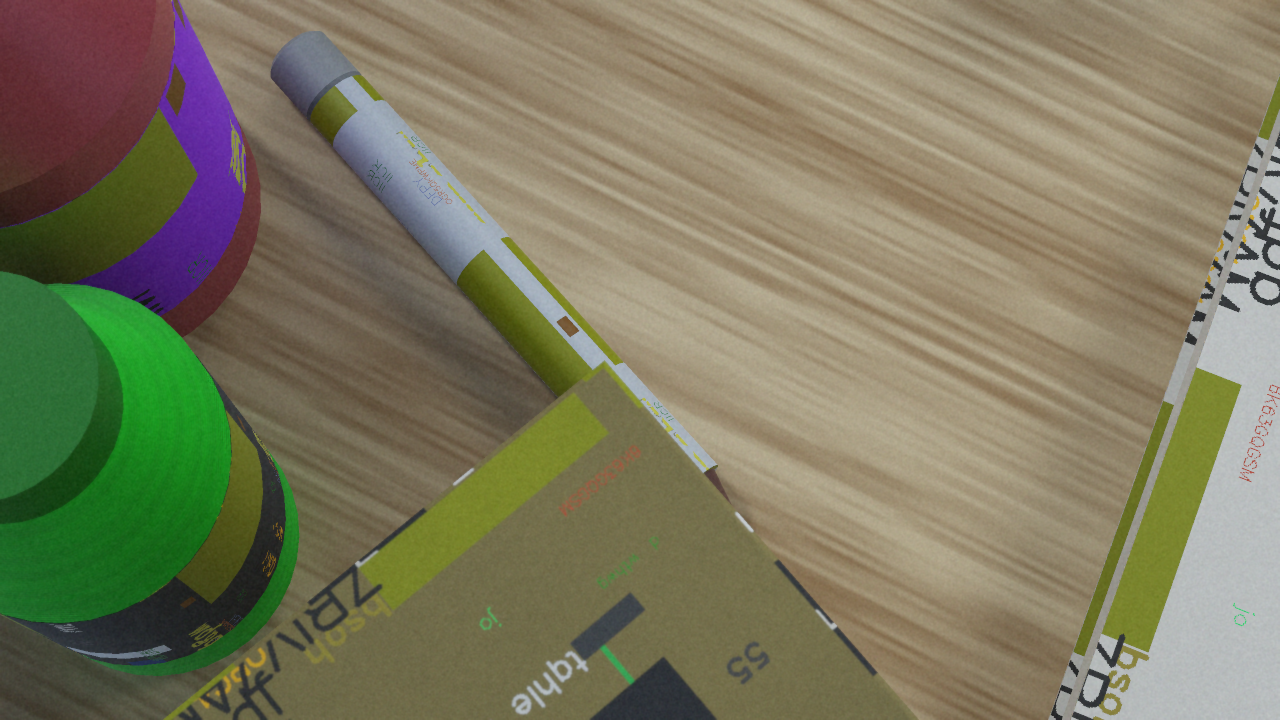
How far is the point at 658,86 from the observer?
0.38 metres

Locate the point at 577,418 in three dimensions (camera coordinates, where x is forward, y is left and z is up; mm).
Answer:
(237, 7, -7)

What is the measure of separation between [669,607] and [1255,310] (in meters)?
0.16

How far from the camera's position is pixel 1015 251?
0.38 m

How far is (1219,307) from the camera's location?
349mm

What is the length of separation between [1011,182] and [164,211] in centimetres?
15.1

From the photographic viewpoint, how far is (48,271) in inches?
12.61

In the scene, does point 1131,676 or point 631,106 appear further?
point 631,106

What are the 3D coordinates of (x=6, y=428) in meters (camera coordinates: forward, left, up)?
(0.259, 0.078, -0.008)

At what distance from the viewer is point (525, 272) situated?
0.36 metres

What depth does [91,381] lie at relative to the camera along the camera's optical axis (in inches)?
10.25

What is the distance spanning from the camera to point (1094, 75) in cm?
38.5

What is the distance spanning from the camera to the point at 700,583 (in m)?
0.23

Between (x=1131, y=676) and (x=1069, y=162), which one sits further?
(x=1069, y=162)

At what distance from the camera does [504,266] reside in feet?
1.19

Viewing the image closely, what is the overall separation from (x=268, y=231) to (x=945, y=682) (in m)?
0.14

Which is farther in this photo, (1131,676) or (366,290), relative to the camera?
(366,290)

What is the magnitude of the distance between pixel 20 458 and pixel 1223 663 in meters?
0.19

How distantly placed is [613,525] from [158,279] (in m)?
0.14

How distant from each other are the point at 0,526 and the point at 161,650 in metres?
0.07

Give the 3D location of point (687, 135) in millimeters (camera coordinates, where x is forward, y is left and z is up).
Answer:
(382, -9, 41)
